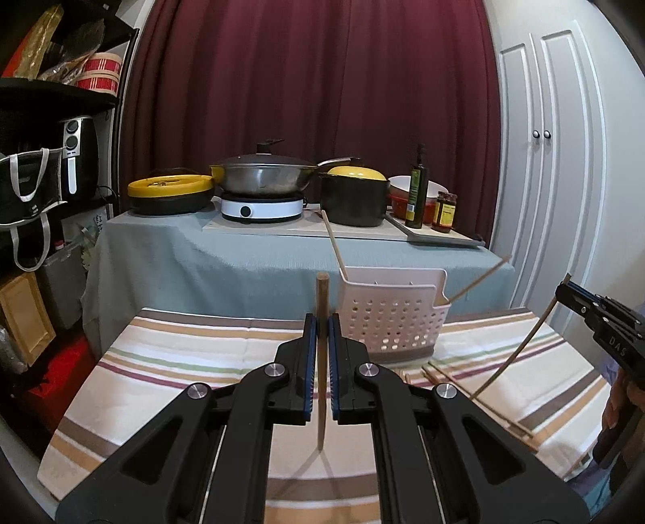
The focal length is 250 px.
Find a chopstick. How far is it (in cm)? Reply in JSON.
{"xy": [323, 213], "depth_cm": 76.0}
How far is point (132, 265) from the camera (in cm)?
52.4
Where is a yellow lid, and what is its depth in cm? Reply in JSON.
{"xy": [352, 171], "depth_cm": 68.3}
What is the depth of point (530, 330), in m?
0.452
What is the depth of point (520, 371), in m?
0.331
